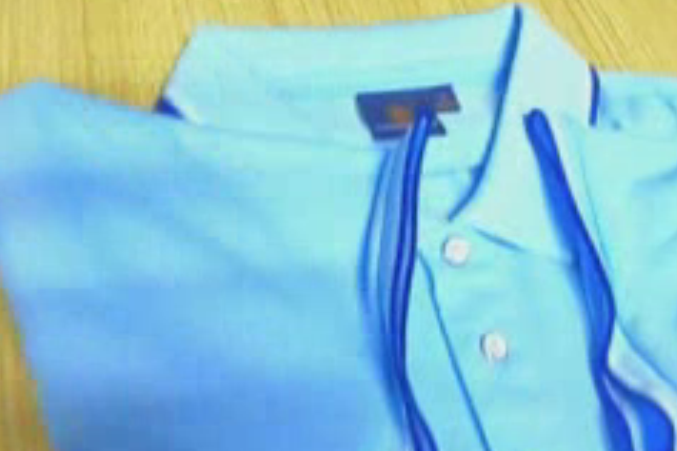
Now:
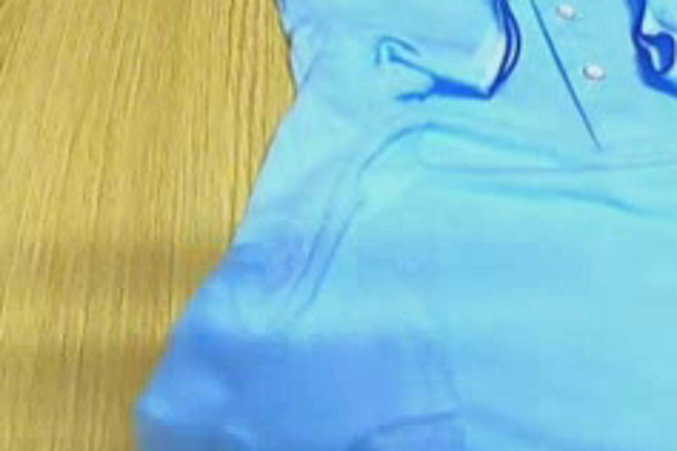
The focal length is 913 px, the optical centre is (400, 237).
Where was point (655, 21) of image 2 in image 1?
[628, 347]
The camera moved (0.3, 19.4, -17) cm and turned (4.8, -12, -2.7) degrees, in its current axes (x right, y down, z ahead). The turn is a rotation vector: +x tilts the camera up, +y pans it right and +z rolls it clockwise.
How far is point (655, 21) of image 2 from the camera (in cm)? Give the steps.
In image 1: (628, 347)
Lens distortion: too large to triangulate
Depth ≈ 44.3 cm
